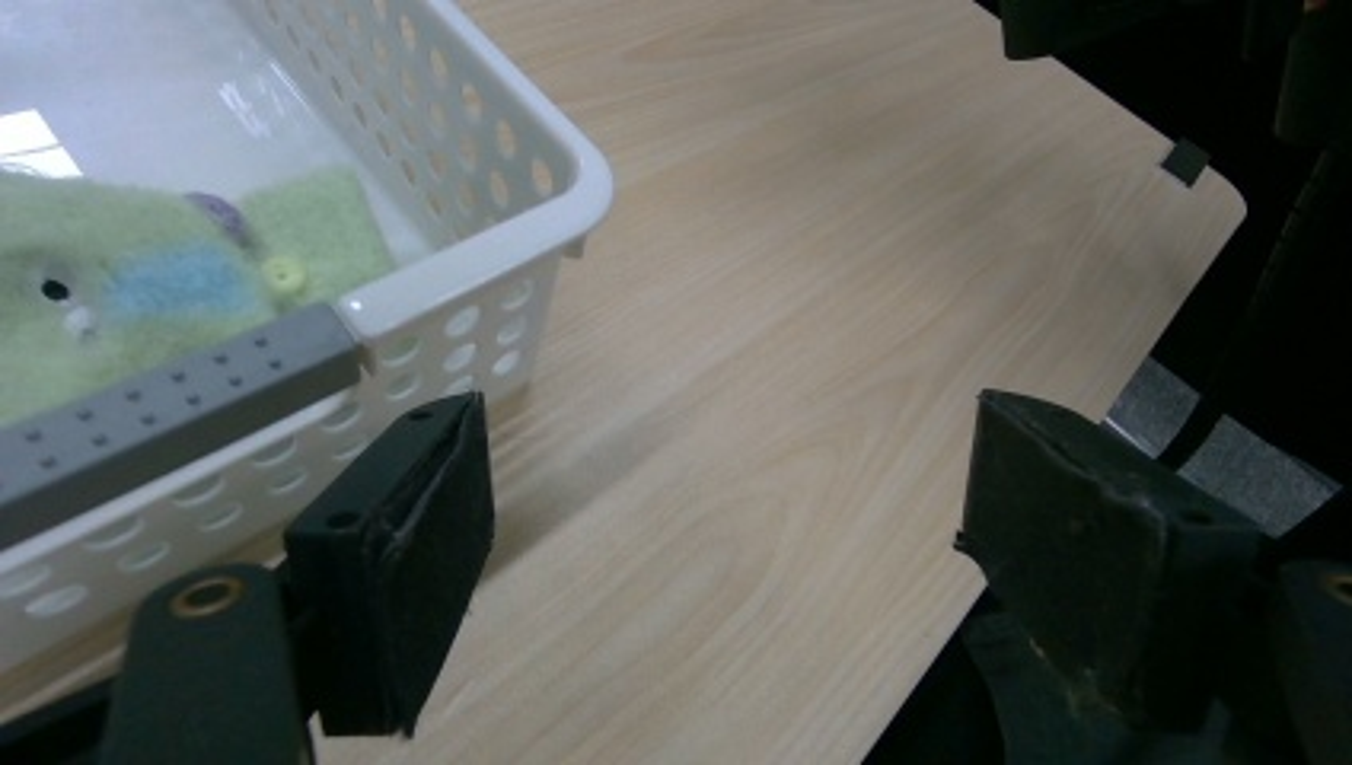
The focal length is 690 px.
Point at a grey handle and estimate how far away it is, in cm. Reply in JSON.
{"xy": [176, 406], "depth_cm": 9.9}
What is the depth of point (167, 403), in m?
0.10
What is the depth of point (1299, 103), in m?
0.24
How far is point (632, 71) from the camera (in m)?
0.31
